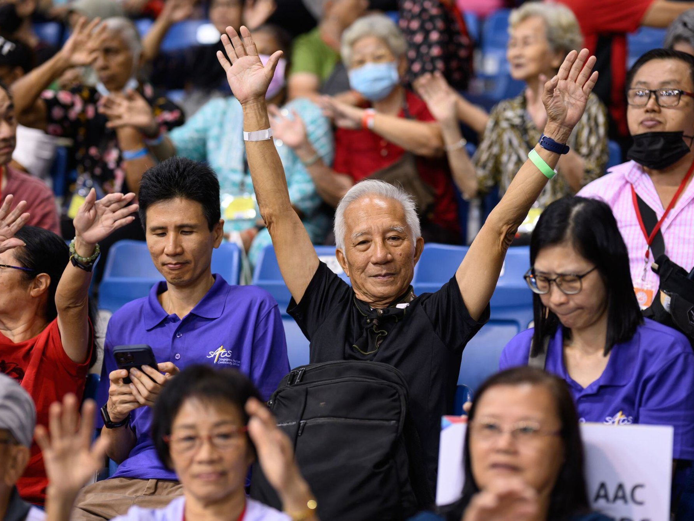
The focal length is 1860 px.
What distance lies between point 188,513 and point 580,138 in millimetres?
5004

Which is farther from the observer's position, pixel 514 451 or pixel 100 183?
pixel 100 183

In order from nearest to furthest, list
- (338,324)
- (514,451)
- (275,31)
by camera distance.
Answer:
(514,451), (338,324), (275,31)

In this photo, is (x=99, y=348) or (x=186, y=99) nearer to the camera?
(x=99, y=348)

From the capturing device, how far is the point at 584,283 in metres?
5.23

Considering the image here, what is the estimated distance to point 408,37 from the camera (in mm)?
11377

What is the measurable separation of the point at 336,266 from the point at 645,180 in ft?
6.02

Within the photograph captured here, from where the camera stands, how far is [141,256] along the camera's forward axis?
9.14m

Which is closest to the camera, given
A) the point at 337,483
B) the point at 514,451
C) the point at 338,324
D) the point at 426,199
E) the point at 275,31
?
the point at 514,451

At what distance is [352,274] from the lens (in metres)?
6.27

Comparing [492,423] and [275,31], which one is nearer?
[492,423]

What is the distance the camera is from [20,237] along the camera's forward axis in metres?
6.53

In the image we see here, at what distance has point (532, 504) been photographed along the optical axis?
4.01 metres

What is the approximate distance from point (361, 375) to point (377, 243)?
2.44 feet

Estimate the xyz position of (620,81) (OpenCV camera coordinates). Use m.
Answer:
(1.56, -1.02, 10.66)

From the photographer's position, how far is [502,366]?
567 cm

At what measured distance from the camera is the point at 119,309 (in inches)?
254

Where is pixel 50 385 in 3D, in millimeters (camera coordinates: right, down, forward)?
(-984, 416, 6184)

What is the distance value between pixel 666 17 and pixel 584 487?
675cm

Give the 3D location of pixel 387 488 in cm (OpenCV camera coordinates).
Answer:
(11, 62, 508)

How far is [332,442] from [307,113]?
531 cm

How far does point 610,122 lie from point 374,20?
5.02ft

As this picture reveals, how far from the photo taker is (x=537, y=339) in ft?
18.3
